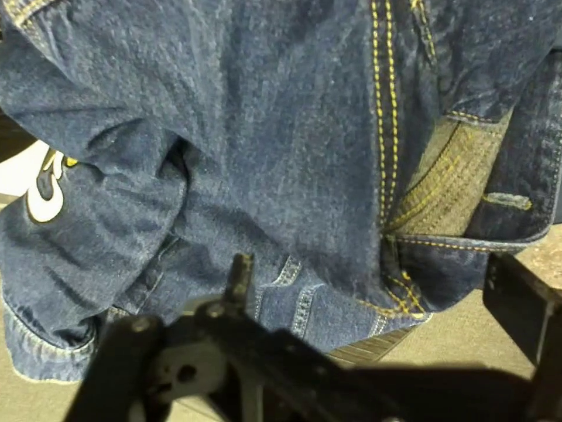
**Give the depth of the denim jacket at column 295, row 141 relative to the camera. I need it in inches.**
~7.0 inches.

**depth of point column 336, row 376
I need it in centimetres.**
~8.3 centimetres.

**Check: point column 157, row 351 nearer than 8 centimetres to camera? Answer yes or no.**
No.

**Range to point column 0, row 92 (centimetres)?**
~25.8 centimetres.

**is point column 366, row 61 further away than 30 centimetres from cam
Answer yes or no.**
No.

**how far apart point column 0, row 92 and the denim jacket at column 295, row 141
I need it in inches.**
~7.7 inches.

